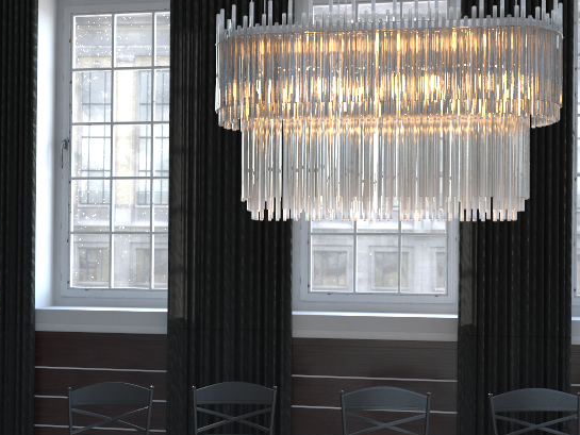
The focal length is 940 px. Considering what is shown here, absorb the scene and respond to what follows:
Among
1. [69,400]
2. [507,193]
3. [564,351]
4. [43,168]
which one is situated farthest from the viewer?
[43,168]

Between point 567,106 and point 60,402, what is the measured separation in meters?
3.35

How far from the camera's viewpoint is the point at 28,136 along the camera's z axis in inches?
220

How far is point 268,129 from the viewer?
3.42 m

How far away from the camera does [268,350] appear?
530cm

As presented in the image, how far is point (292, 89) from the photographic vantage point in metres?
3.35

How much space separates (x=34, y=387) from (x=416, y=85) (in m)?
3.38

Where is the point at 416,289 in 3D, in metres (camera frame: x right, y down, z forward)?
(0.75, 0.43, 5.59)

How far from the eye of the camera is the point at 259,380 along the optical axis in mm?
5285

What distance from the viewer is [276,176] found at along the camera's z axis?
3408 mm

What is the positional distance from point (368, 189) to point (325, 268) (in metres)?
2.37

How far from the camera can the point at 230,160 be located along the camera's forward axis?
538 cm

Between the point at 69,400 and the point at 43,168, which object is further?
the point at 43,168

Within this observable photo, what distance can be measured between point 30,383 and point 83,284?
0.74 meters

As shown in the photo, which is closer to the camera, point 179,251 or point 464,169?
point 464,169

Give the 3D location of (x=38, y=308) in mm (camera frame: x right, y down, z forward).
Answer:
(-1504, 548, 5608)

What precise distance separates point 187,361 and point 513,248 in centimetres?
193

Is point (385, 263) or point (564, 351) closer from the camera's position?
point (564, 351)

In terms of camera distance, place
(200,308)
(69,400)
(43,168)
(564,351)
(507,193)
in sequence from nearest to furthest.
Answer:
(507,193)
(69,400)
(564,351)
(200,308)
(43,168)

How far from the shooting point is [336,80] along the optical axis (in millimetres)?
3317

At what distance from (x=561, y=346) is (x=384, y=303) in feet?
3.49

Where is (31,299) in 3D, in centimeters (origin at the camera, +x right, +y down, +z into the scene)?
(-153, 48, 553)

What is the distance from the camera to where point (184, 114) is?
5446mm
